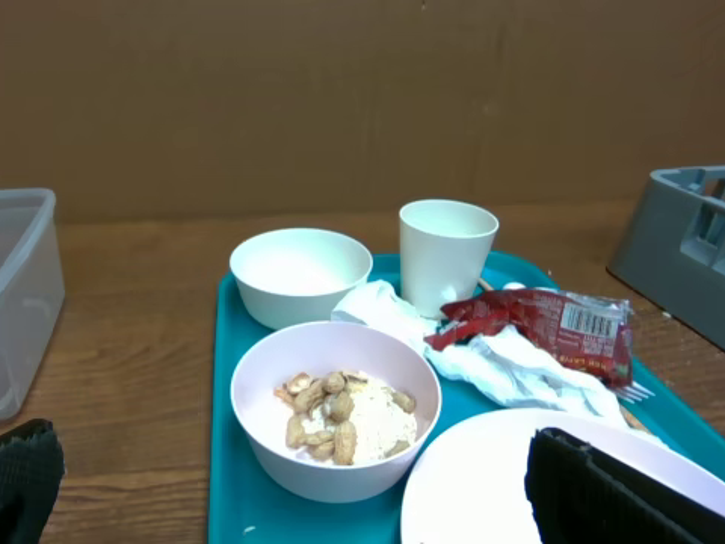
How about the cup, does it exceed 1.3 in across? Answer in JSON.
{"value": true}
